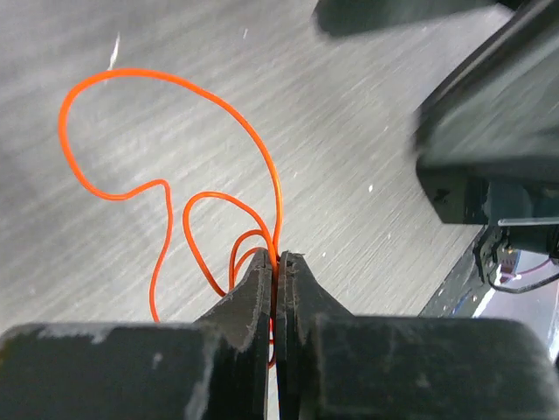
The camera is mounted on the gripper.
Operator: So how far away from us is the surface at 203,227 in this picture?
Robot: about 25 centimeters
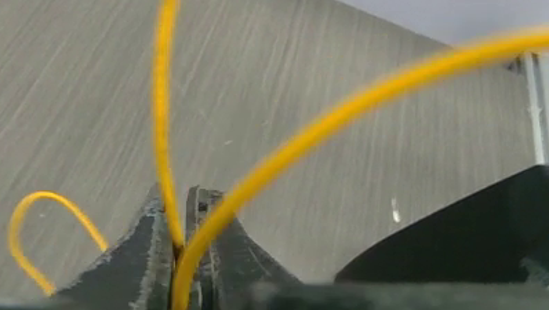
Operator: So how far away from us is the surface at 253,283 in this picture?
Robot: about 9 centimeters
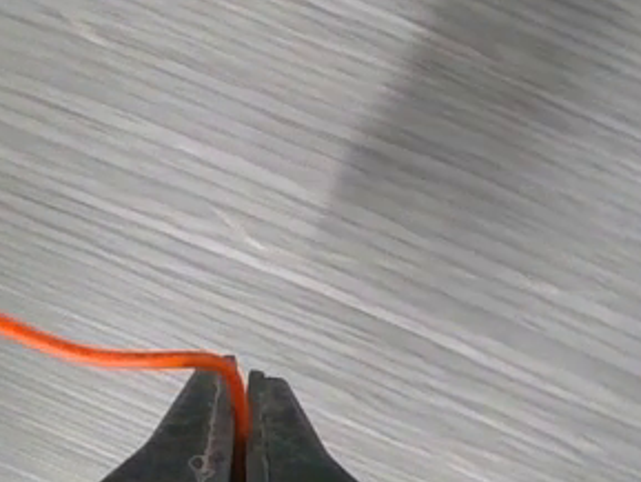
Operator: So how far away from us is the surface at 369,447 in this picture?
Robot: about 21 centimeters
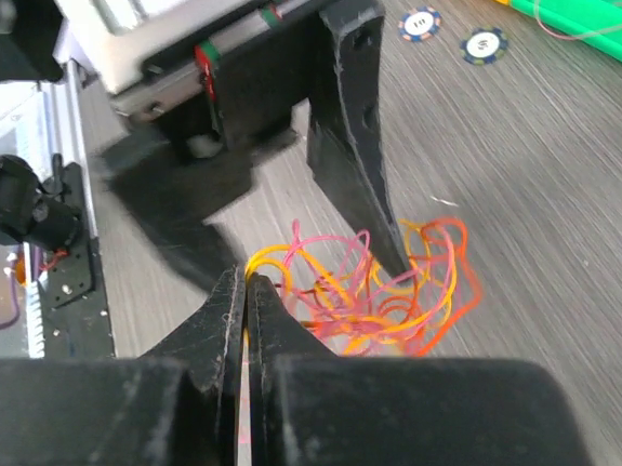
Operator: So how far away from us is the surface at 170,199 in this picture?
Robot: about 15 centimeters
